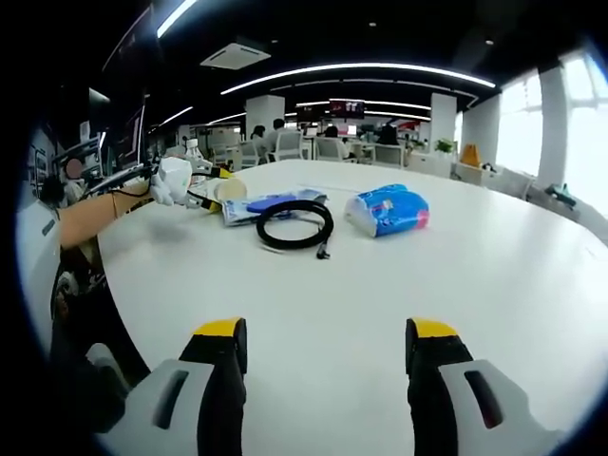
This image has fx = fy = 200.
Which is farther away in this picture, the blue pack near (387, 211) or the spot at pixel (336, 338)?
blue pack near (387, 211)
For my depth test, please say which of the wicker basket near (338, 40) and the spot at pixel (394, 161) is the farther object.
Wicker basket not visible
